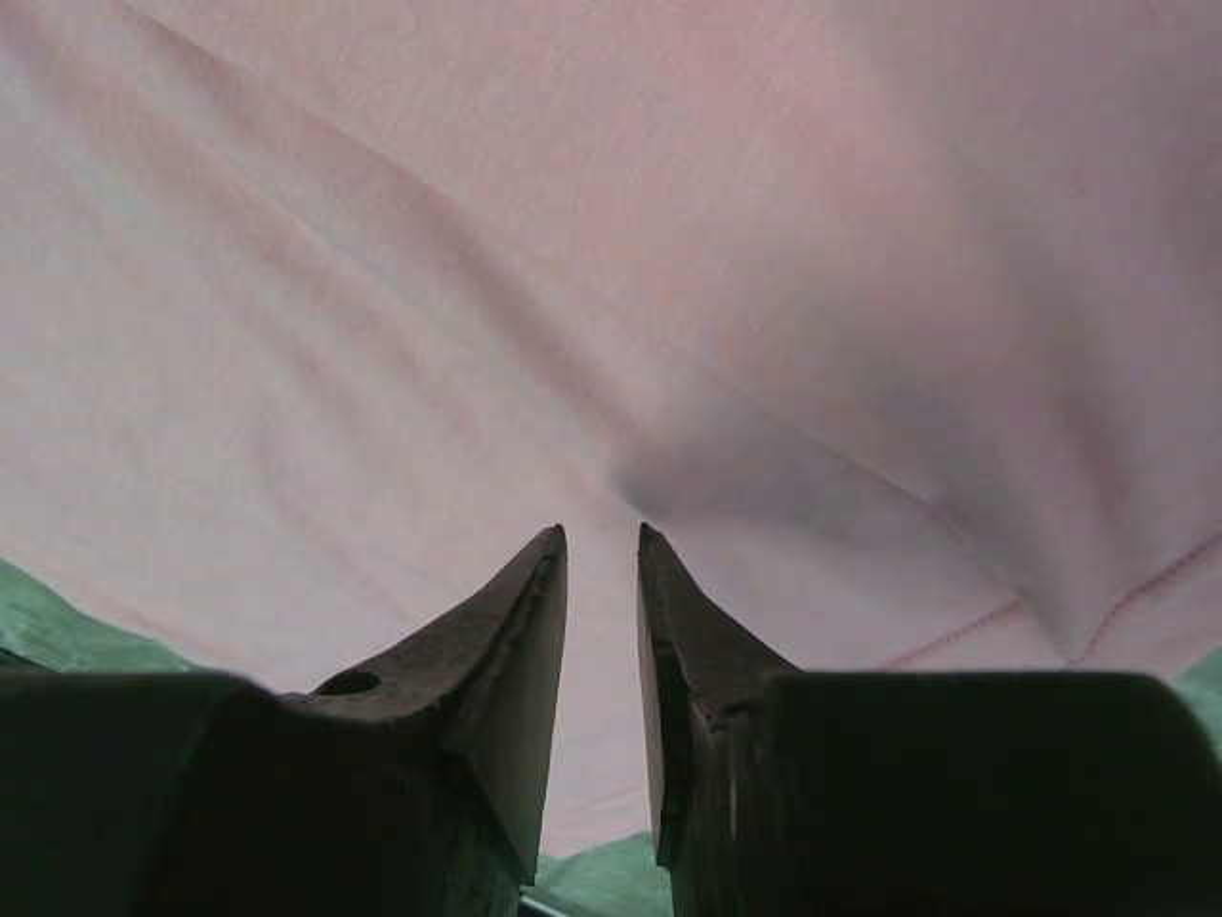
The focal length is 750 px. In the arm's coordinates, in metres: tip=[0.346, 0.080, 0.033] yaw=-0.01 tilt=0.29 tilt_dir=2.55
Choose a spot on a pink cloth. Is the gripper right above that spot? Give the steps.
Pink cloth: pixel (833, 287)
Where the gripper would land: (624, 480)
Error right in the image ≈ 0.035 m
Error up in the image ≈ 0.051 m
Image right, in the arm's axes = (cos(yaw), sin(yaw)) = (cos(-0.01), sin(-0.01)) = (1.000, -0.010)
Image up, in the arm's axes = (-sin(yaw), cos(yaw)) = (0.010, 1.000)
Move = error right × image right + error up × image up = 0.035 × (1.000, -0.010) + 0.051 × (0.010, 1.000) = (0.036, 0.051) m
Target = tip + move = (0.346, 0.080) + (0.036, 0.051) = (0.382, 0.131) m
Distance to move = √(0.036² + 0.051²) = 0.062 m
Lined up (within 0.02 m)? 0.062 ≥ 0.02, so no
